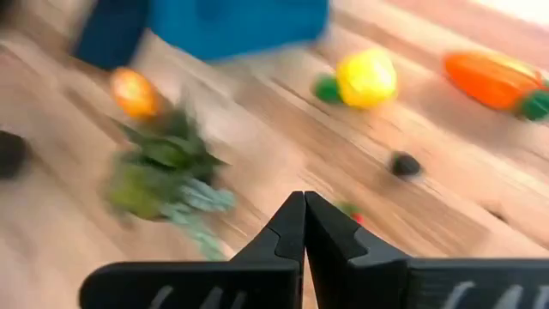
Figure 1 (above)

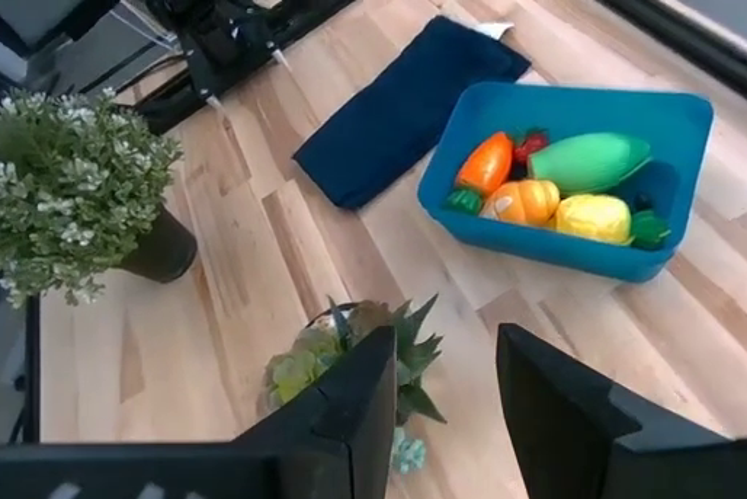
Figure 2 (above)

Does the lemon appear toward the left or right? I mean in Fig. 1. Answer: right
